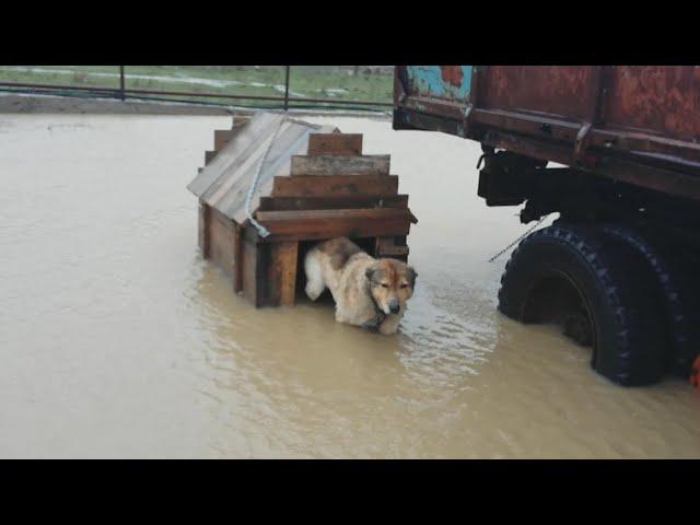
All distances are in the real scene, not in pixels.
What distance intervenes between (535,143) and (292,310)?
9.41ft

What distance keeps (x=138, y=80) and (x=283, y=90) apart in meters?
5.68

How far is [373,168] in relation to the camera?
7602mm

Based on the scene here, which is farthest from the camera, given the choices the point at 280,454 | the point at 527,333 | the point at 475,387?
the point at 527,333

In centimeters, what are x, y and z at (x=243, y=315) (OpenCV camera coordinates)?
(-105, 52, 720)

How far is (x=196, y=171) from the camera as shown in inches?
556

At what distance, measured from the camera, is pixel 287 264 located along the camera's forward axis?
7.31 m

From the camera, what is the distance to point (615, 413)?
5.59 metres

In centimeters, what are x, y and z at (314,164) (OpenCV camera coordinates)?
(-36, -98, 734)

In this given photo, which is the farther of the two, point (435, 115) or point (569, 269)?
point (435, 115)

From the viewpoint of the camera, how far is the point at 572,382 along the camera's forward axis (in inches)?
241

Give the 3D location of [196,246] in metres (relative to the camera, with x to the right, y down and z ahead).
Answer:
(-1.96, -0.20, 9.35)

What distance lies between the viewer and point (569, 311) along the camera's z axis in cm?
731

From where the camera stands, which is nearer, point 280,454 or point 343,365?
point 280,454

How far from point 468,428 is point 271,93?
24.1 m

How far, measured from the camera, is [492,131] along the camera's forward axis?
22.0 ft

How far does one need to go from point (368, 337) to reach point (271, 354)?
96 cm

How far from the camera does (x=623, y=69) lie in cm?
517

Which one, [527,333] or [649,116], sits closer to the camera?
[649,116]

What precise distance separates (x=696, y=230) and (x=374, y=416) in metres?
2.95

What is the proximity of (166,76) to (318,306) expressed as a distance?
2724 cm

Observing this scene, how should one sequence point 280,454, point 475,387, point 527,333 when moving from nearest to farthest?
point 280,454
point 475,387
point 527,333

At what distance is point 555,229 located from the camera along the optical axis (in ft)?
21.5
